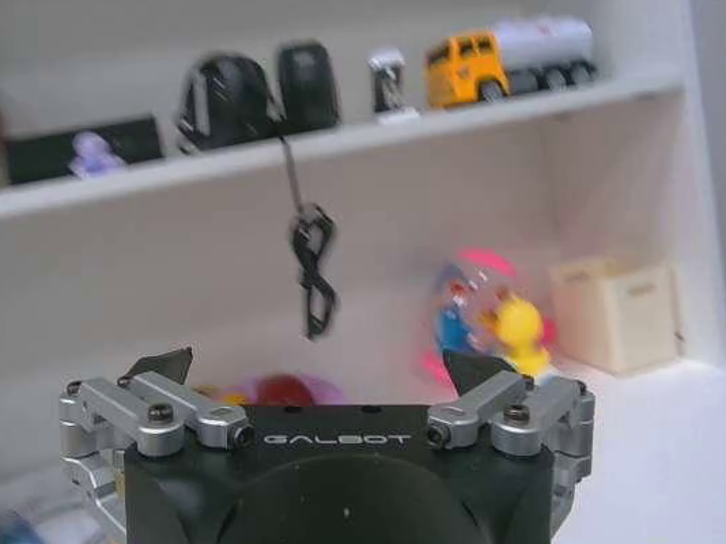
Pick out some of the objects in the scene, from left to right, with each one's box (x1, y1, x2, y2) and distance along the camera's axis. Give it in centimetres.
- black box: [5, 116, 163, 185]; 58.5 cm
- purple toy figurine: [69, 132, 126, 178]; 49.0 cm
- dark red ball: [257, 374, 315, 407]; 62.6 cm
- black cable bundle: [279, 135, 339, 340]; 44.8 cm
- yellow toy truck: [427, 18, 597, 109]; 60.5 cm
- yellow duck toy: [484, 291, 551, 377]; 61.8 cm
- beige storage box: [551, 257, 678, 374]; 63.0 cm

